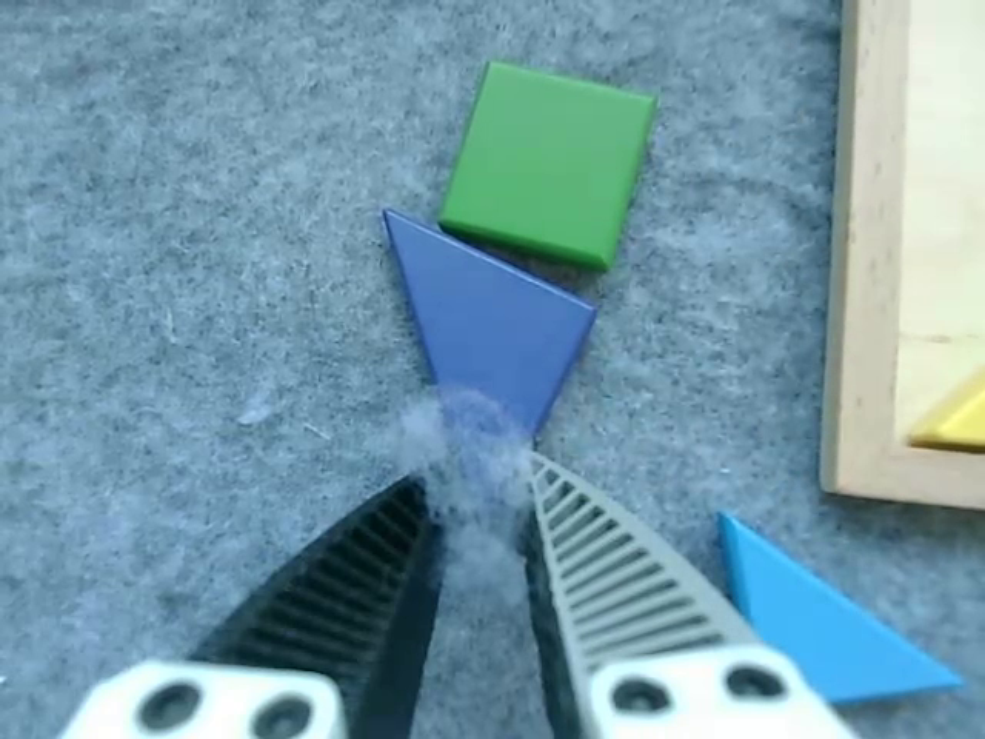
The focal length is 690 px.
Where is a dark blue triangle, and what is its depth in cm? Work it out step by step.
Location: (494, 327)
Edges: (433, 378), (493, 258)
Apparent size = √((493 - 433)² + (378 - 258)²) = 134 px
True size ≈ 2.5 cm
Depth = focal length × true size / apparent size = 690 × 2.5 / 134 = 12.9 cm
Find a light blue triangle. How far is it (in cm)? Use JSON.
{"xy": [816, 621], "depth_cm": 11.7}
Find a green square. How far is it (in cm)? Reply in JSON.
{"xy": [547, 159], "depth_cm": 13.3}
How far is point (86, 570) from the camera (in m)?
0.140
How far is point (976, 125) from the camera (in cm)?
13.1
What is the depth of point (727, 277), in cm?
13.6
